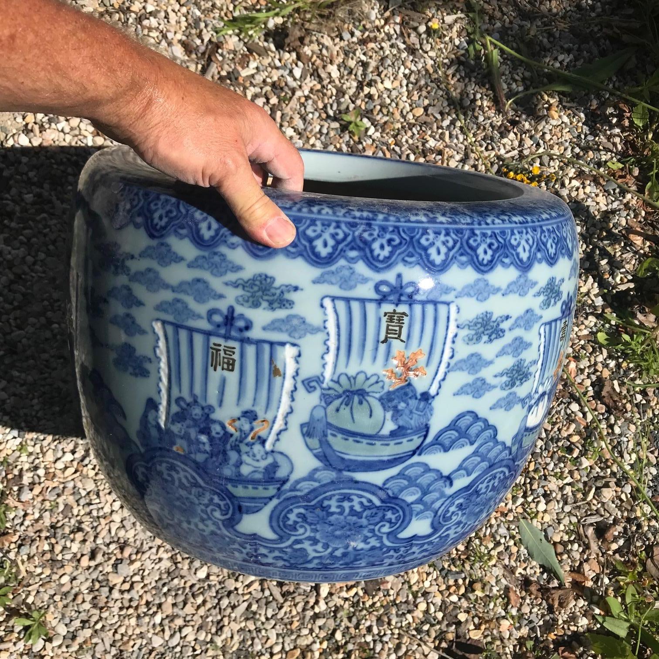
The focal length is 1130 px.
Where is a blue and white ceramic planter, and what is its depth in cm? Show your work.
Pixel: (320, 358)
Opposite edges: (78, 374), (568, 338)
Apparent size = √((568 - 78)² + (374 - 338)²) = 491 px
Real size ≈ 31.0 cm
Distance from the camera = focal length × real size / apparent size = 1130 × 31.0 / 491 = 71.3 cm
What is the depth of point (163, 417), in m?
0.721
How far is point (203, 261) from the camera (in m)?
0.683
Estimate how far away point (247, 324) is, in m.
0.679
